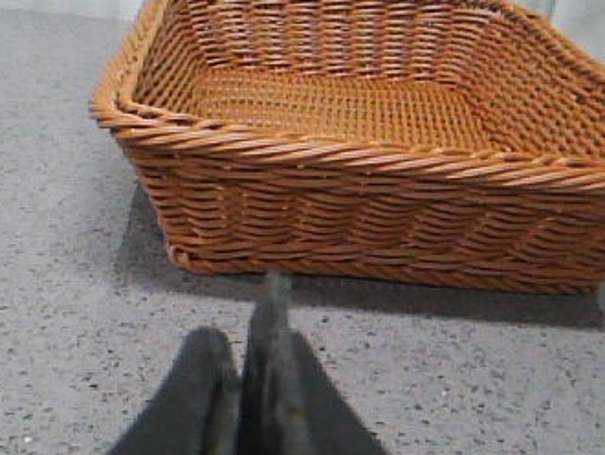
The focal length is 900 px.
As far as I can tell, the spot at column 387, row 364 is thirty centimetres from the camera.
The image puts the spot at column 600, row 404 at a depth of thirty centimetres.
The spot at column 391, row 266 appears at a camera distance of thirty-five centimetres.
